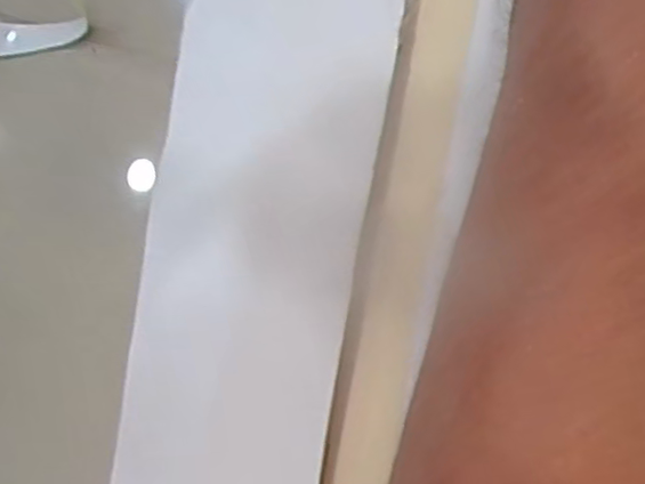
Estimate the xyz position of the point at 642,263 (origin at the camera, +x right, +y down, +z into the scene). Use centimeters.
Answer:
(4.9, 0.3, 10.3)

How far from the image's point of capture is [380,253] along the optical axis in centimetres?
18.0

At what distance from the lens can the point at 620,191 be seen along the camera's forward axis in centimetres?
10.3

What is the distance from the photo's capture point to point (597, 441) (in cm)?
10.3

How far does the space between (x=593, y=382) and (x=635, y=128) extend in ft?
0.13

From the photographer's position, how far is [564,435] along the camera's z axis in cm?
10.5

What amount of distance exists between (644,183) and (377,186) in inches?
3.31

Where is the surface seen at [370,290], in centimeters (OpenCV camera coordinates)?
(1.2, 1.2, 17.9)

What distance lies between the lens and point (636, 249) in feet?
0.34

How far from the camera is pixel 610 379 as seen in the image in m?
0.10

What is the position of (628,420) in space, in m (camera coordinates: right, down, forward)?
(0.047, 0.028, 0.103)

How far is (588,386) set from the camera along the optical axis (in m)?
0.10

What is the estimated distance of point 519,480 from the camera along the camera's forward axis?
10.5 centimetres

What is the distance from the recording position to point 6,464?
0.55 m
